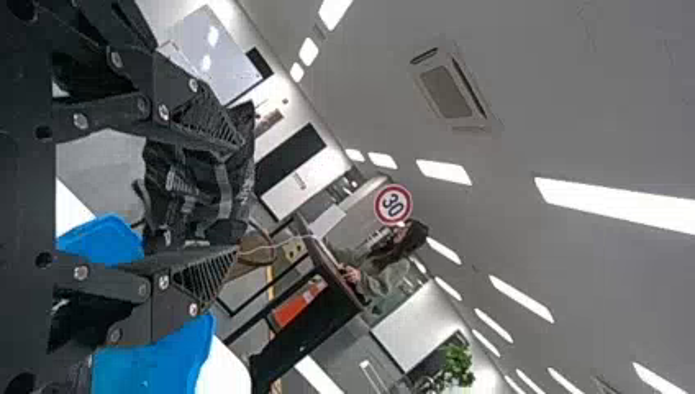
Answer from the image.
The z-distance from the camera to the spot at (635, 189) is 227.1 cm.
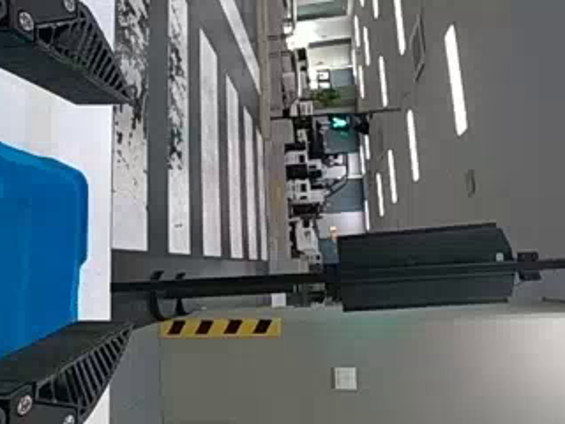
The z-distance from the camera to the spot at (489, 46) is 355.2 cm.
